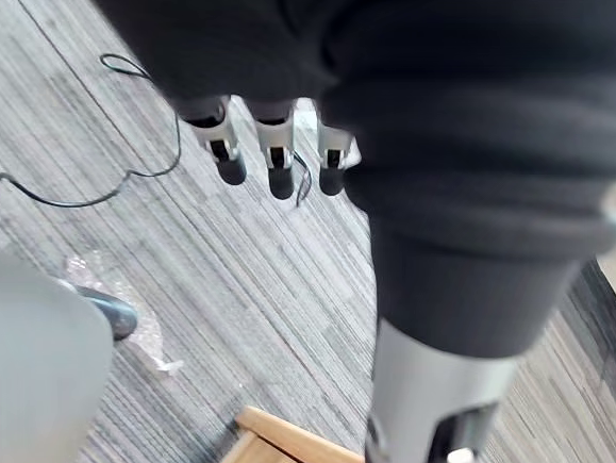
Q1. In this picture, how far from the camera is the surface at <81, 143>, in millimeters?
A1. 554mm

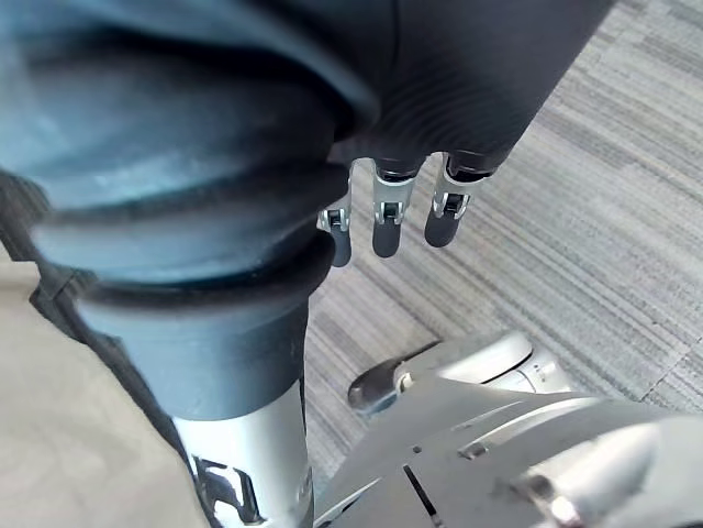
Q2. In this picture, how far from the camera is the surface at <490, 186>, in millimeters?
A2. 542mm

